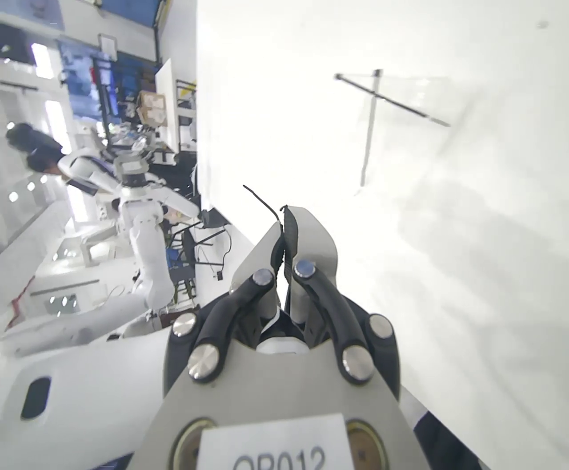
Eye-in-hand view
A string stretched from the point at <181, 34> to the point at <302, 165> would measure 396.5 cm.
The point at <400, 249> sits 19.3 cm from the camera.
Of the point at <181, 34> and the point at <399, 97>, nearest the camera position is the point at <399, 97>.
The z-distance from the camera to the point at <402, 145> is 18.2 cm.
